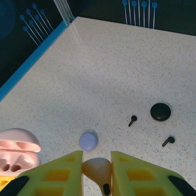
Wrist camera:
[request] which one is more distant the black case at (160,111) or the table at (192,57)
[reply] The table.
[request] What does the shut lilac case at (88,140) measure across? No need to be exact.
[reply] 49 mm.
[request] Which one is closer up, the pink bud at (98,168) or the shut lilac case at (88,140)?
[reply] The pink bud.
